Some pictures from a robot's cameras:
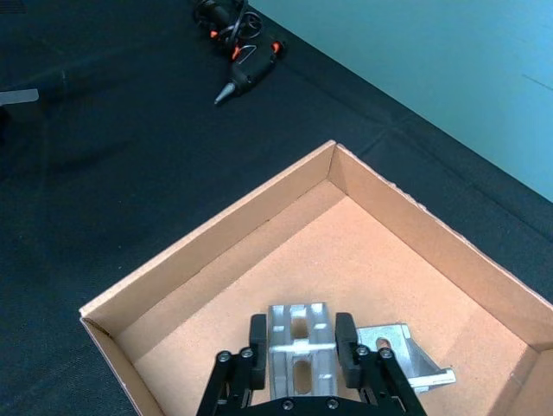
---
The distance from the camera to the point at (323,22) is 712 mm.
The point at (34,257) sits 231 mm from the camera.
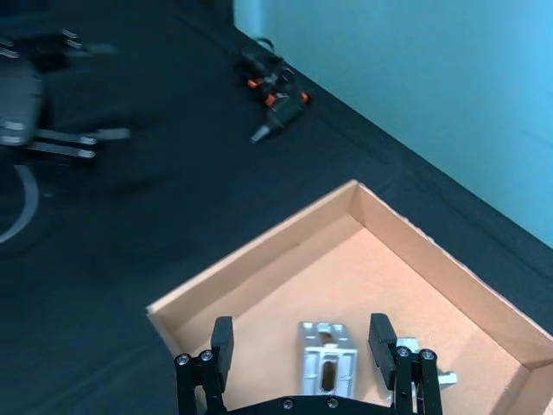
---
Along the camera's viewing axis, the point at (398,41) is 643 mm out.
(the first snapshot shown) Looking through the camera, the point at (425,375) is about 181 mm away.
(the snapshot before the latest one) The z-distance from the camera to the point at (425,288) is 237 mm.
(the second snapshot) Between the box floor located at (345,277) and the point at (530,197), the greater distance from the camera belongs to the point at (530,197).
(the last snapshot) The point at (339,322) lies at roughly 260 mm from the camera.
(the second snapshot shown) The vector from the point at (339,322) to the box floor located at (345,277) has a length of 40 mm.
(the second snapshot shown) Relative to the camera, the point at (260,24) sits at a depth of 939 mm.
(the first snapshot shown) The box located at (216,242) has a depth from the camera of 225 mm.
